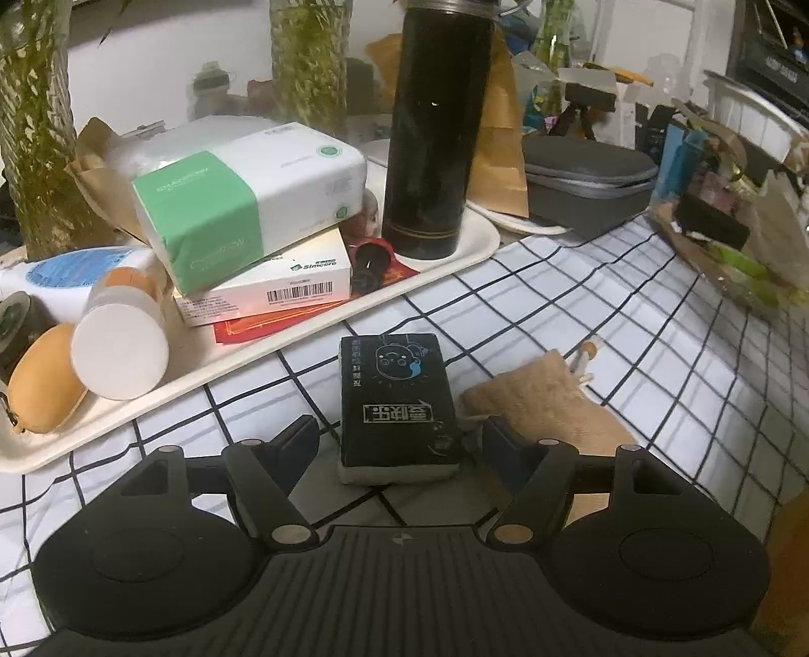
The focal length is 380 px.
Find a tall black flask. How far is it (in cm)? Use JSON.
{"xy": [435, 132], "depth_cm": 22.5}
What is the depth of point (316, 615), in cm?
4.0
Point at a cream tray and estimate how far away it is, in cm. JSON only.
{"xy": [455, 263], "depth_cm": 26.8}
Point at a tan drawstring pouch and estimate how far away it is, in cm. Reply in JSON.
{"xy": [546, 405], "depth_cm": 17.7}
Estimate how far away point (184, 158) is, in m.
0.20
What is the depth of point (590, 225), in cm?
31.6
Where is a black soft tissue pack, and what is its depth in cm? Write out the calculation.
Location: (397, 400)
Edges: (340, 410), (454, 408)
Span in pixels = √((454 - 340)² + (410 - 408)²) = 114 px
Real span ≈ 4.9 cm
Distance = focal length × real span / span in pixels = 380 × 4.9 / 114 = 16.3 cm
